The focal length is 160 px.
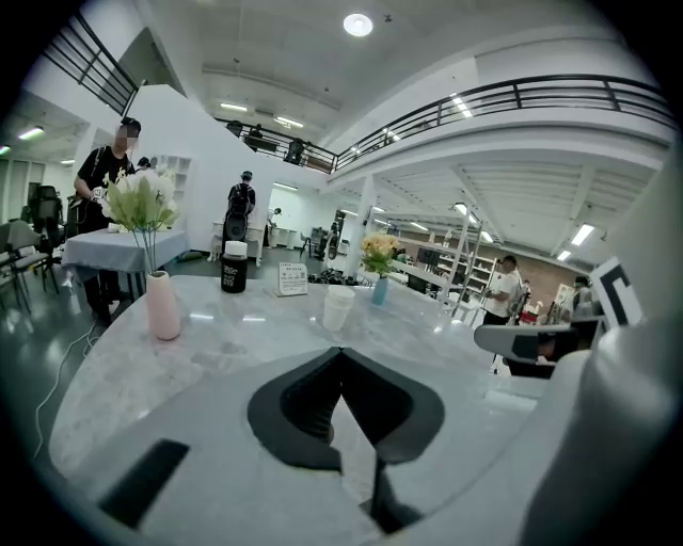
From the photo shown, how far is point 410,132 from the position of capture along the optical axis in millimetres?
2563

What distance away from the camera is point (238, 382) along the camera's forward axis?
0.20m

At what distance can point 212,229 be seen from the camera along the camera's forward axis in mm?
2511

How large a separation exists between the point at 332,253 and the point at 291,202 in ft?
7.14

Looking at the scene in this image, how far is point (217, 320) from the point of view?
1.042ft

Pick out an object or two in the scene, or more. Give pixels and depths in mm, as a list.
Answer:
- cup (337, 308): 399 mm

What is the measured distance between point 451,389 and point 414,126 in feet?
12.64

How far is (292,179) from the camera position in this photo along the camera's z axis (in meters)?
4.43

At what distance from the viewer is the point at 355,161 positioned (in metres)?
3.48

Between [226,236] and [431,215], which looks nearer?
[431,215]

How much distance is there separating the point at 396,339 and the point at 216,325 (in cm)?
47.2

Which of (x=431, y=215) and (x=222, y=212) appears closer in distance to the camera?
(x=431, y=215)

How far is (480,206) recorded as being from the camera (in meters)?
2.86

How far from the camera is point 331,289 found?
1.355ft

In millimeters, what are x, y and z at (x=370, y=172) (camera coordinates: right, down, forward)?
(610, -2042, 3084)

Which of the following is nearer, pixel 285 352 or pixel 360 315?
pixel 285 352

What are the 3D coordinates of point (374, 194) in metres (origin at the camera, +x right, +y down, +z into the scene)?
(0.676, -1.564, 3.189)

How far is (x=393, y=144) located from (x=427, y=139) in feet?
2.54
